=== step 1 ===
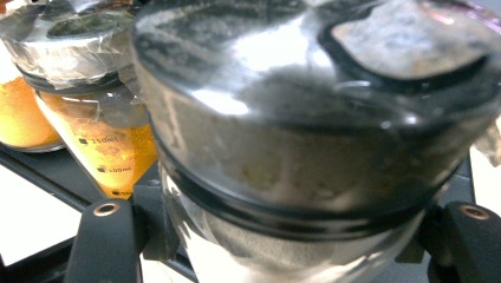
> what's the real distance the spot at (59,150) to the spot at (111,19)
~14.2 centimetres.
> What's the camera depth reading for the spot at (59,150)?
~19.4 centimetres.
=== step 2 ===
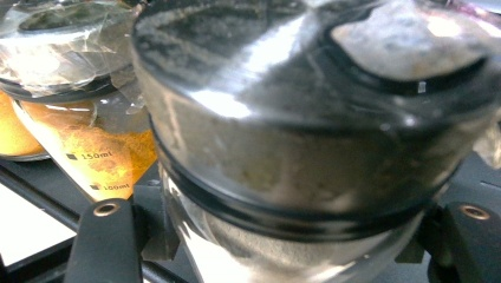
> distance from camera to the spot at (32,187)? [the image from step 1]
~18.2 centimetres.
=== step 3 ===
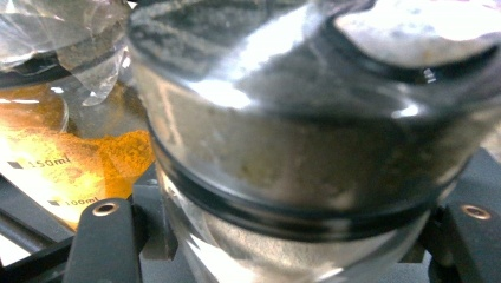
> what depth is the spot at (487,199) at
~12.3 centimetres.
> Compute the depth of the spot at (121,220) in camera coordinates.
~6.3 centimetres.
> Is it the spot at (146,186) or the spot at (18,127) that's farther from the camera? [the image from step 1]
The spot at (18,127).
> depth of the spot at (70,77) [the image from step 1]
~9.7 centimetres.
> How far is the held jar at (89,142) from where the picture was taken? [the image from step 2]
~9.8 centimetres.
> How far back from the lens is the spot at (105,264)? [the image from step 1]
~5.1 centimetres.
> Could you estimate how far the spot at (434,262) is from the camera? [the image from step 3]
~6.9 centimetres.
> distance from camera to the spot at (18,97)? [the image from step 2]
~8.4 centimetres.
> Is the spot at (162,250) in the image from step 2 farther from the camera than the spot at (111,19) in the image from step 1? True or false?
False.
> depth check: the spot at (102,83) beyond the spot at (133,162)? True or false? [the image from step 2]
False.
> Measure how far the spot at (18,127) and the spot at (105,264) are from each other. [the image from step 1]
~17.7 centimetres.
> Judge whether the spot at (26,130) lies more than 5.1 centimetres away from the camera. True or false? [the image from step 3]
True.
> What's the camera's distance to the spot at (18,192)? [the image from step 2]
~15.7 centimetres.
